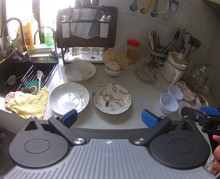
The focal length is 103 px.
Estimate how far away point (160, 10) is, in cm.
53.0
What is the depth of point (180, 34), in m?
0.609
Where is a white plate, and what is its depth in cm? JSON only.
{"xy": [69, 98], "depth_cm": 46.1}
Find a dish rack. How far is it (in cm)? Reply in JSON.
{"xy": [85, 41], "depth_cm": 63.2}
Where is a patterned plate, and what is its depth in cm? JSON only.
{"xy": [111, 98], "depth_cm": 49.3}
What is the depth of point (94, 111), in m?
0.437
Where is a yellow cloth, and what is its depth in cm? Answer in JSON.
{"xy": [27, 103], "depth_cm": 38.2}
